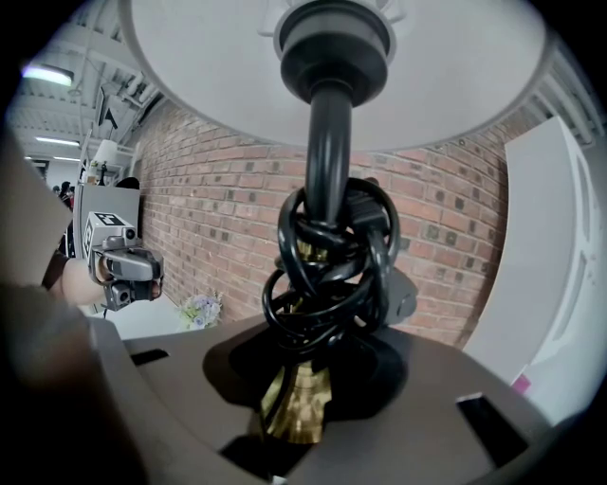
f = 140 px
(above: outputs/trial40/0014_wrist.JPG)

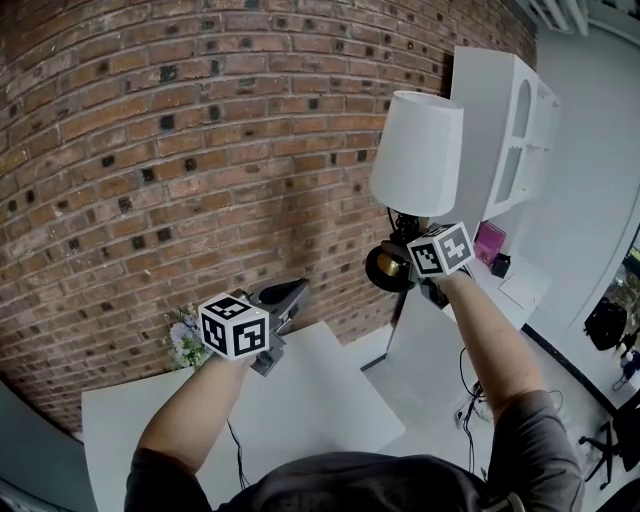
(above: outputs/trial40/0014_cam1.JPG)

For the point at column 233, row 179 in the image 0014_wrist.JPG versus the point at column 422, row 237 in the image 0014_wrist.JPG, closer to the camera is the point at column 422, row 237 in the image 0014_wrist.JPG.
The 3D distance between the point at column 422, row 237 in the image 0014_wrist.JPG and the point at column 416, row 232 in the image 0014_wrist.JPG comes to 1.0 inches.
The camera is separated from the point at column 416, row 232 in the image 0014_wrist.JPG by 14.9 inches.
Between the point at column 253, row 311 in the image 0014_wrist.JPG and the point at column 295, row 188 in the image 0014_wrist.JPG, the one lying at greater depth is the point at column 253, row 311 in the image 0014_wrist.JPG.
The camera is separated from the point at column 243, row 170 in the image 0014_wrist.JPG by 20.1 inches.
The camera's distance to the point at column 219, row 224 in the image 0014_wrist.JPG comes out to 22.2 inches.
